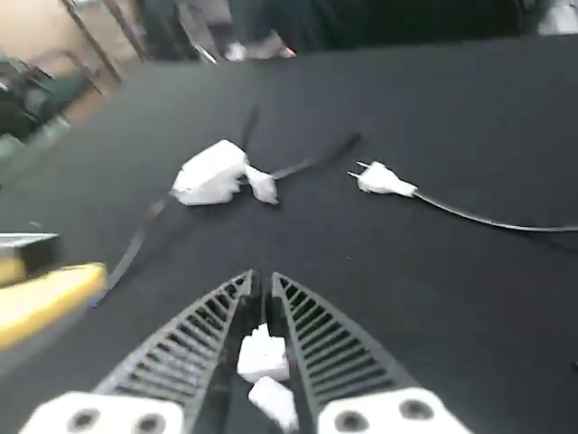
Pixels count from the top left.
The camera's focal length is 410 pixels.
**Which has the larger depth value, the spot at x=434, y=230 or the spot at x=424, y=378?**
the spot at x=434, y=230

**What distance is the spot at x=96, y=31 from the camera at?**
about 196.2 cm

**Distance from camera to the spot at x=117, y=398: does it exceed 3.3 cm? Reply YES or NO.**
YES

**What's the spatial distance between the spot at x=440, y=412 and the spot at x=434, y=230?**
about 21.9 cm

